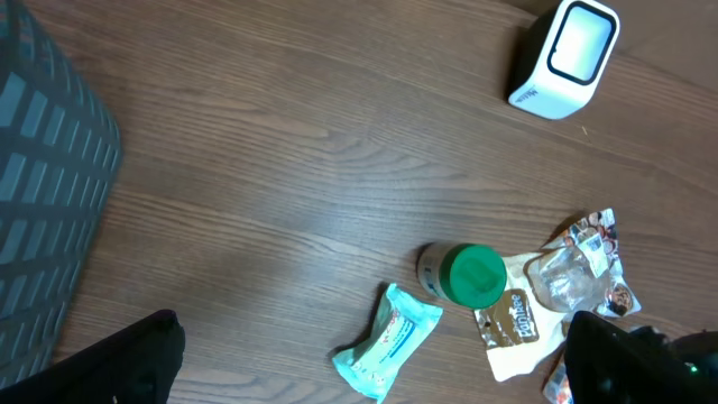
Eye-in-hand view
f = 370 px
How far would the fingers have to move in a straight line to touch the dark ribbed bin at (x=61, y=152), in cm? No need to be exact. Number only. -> 27
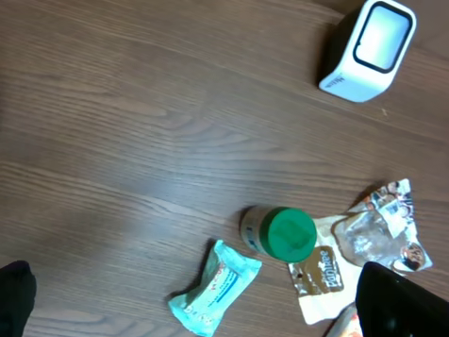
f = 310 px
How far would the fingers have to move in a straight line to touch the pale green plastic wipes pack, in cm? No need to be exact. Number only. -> 32
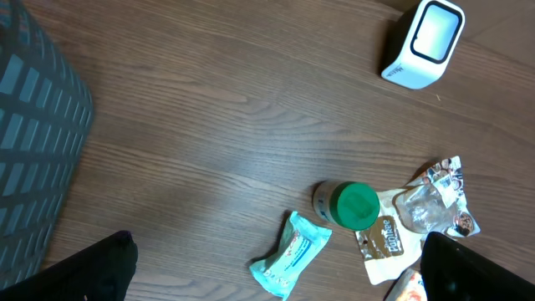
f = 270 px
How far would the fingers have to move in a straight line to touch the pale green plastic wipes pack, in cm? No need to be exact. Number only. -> 32
